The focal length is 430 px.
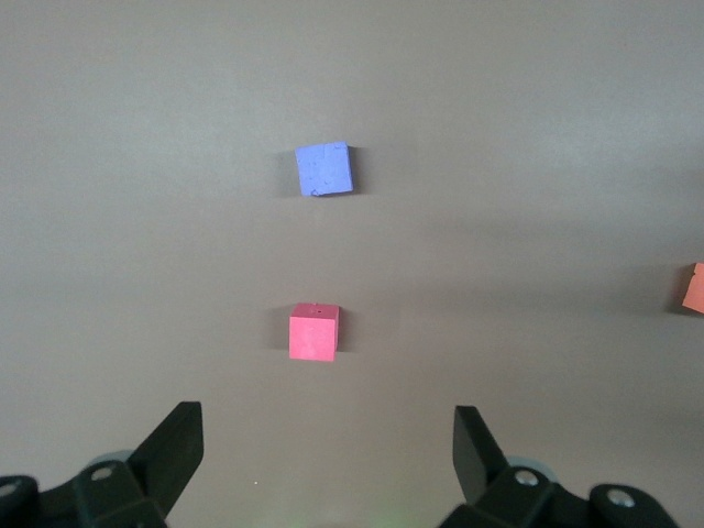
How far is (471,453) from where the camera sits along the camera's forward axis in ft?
0.415

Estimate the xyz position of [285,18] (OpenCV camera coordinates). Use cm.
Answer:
(-8.8, -31.5, 53.1)

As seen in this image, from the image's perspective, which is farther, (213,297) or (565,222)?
(213,297)

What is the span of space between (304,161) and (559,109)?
13.14 inches

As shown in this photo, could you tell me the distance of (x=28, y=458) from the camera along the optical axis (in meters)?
0.677

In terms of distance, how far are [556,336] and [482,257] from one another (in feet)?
0.522

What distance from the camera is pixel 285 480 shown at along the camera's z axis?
0.671 metres

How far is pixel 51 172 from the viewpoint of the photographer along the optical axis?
58.1 cm

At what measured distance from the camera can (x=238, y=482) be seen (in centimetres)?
67.5

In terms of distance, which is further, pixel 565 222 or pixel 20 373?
pixel 20 373

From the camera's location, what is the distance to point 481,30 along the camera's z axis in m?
0.527

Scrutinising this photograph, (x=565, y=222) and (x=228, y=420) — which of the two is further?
(x=228, y=420)

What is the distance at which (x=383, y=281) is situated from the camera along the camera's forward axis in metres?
0.598

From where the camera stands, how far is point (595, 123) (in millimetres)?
546

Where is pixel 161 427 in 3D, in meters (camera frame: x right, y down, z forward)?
(-0.060, 0.049, 0.130)

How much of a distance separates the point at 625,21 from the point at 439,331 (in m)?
0.457

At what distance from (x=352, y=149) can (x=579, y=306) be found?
0.384 meters

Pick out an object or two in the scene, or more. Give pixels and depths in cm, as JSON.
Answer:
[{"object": "pinkish-red block", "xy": [314, 331], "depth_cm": 55.7}, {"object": "purple-blue block", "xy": [327, 168], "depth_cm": 51.3}]
